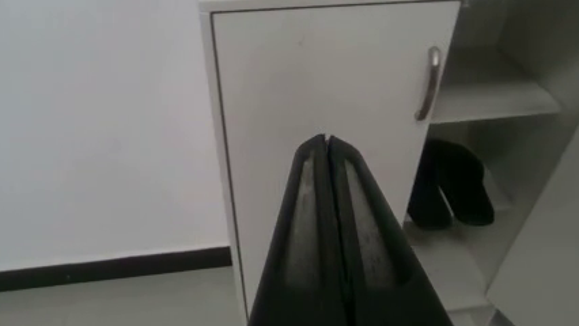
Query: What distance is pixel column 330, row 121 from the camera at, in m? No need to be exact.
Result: 0.55
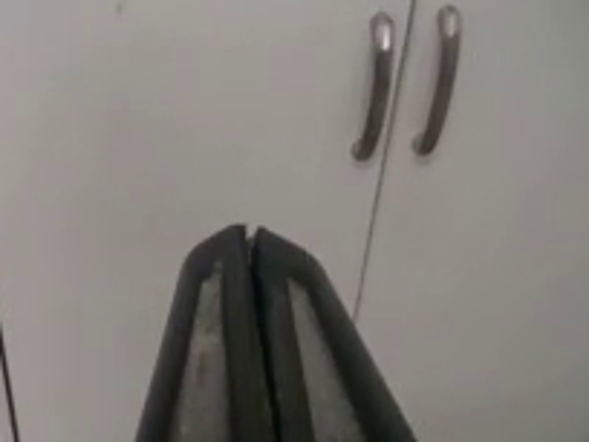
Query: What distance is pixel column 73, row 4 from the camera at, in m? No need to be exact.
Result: 0.51
